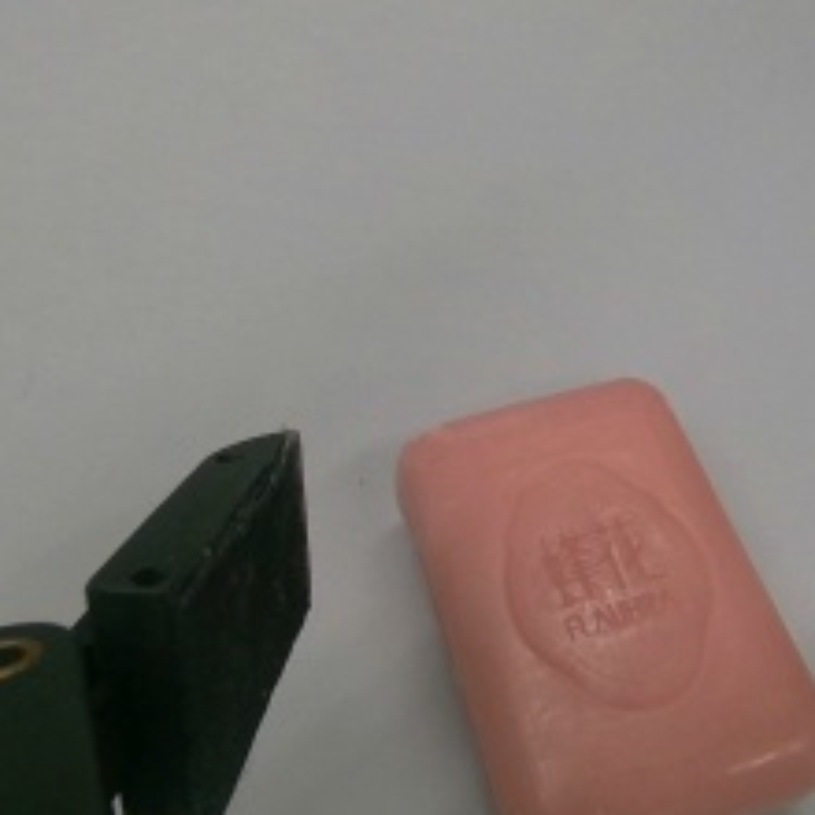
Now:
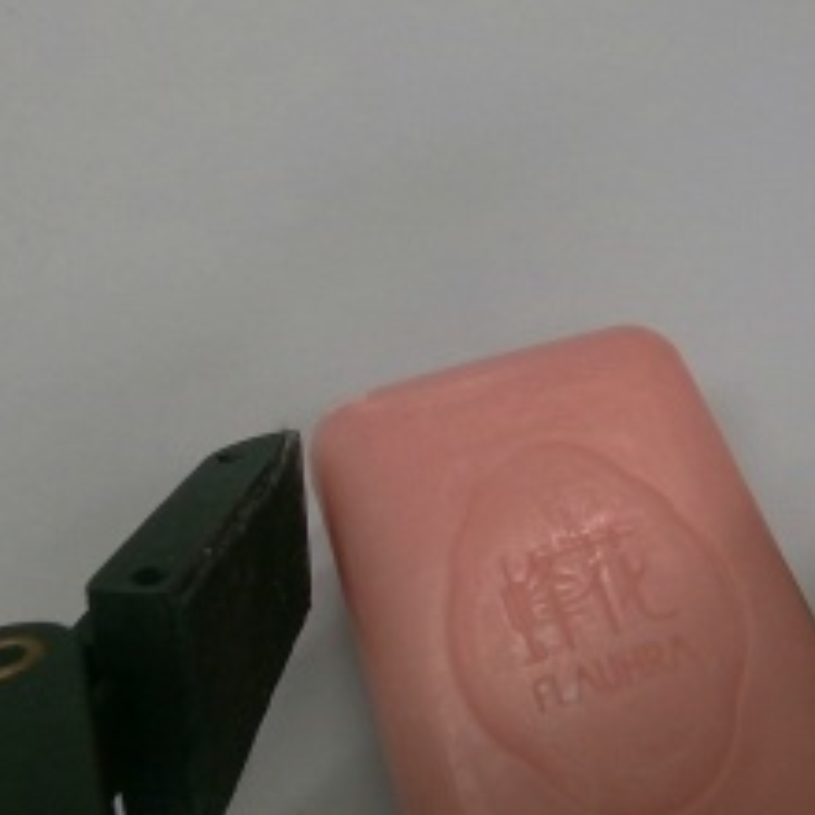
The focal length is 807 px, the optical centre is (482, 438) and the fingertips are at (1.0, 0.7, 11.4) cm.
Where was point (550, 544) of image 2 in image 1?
[575, 529]
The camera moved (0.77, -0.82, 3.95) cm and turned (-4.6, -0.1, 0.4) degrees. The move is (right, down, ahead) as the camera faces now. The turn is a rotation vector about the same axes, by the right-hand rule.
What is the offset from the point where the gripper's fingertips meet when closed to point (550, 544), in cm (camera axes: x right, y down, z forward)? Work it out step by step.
Match in image 1: (575, 529)
Lens distortion: small
Without the rotation = (575, 529) rotated by (4.6, 0.1, -0.4) degrees = (576, 463)
Shift in y = 463 - 544 = -81 px
Pixels from centre = 463 - 438 = 25 px
Depth = (focal length * move down - pixels from centre * move ahead) / shift = (807 * (-0.82) - 25 * 3.95) / (-81) = (-661.74 - 98.75) / (-81) = -760.49 / (-81) = 9.4 cm
Right of the camera = (x - centre x) * depth / focal length = (550 - 482) * 9.4 / 807 = 0.8 cm
Down from the camera = (y - centre y) * depth / focal length = (544 - 438) * 9.4 / 807 = 1.2 cm
Offset = (right, down, depth) - fingertips = (0.8, 1.2, 9.4) - (1.0, 0.7, 11.4) = (-0.2, 0.5, -2.0) cm
Would the fingertips close on that exact spot? yes
